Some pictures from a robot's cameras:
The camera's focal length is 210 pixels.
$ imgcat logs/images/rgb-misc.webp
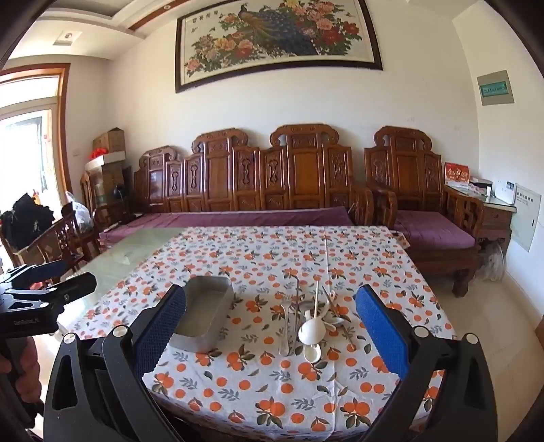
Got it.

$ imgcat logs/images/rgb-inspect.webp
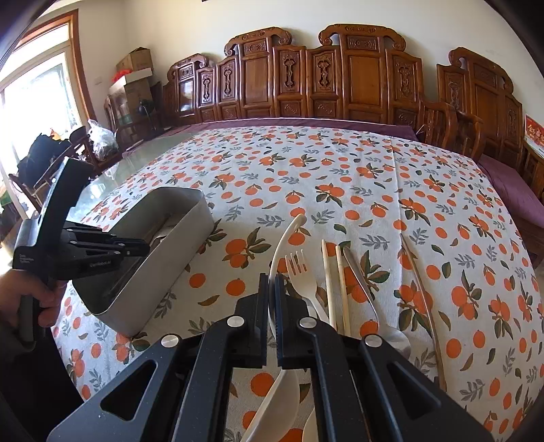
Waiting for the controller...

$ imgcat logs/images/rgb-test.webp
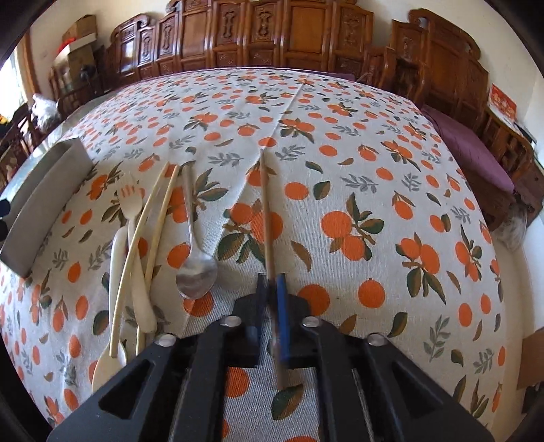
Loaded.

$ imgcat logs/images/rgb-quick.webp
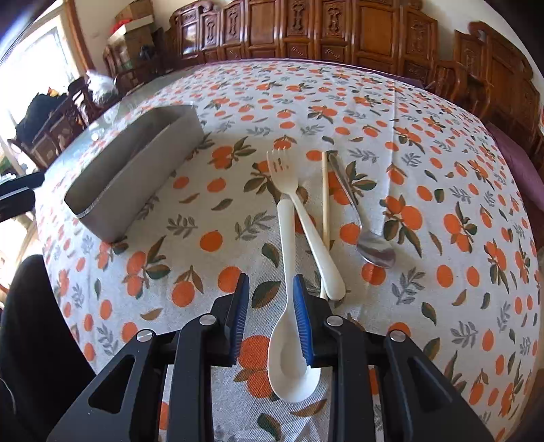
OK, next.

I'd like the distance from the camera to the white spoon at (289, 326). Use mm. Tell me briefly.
Roughly 129 mm.
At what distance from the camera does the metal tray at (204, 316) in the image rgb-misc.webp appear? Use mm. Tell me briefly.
It's 458 mm away.
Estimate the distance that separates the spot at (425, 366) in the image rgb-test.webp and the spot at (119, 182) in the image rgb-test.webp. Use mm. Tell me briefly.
Around 331 mm, point to point.
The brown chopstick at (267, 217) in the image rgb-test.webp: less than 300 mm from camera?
yes
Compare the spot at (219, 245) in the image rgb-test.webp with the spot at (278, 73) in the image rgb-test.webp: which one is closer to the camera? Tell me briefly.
That's the spot at (219, 245) in the image rgb-test.webp.
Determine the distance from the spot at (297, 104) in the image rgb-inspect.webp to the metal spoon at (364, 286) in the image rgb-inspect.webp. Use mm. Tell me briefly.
1262 mm or so.
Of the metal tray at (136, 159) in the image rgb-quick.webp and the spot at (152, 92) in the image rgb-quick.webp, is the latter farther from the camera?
yes
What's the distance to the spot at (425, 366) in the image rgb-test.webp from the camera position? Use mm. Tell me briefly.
Maybe 90 mm.
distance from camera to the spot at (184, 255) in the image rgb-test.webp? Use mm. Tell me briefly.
About 142 mm.
